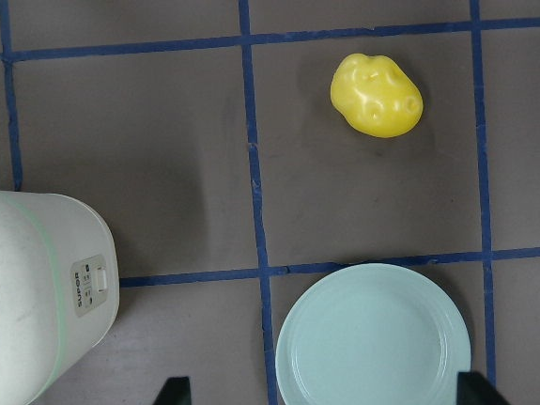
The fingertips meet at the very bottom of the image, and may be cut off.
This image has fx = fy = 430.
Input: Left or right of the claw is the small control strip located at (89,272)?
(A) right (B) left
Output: B
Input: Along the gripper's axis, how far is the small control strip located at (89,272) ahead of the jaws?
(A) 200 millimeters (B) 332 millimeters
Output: A
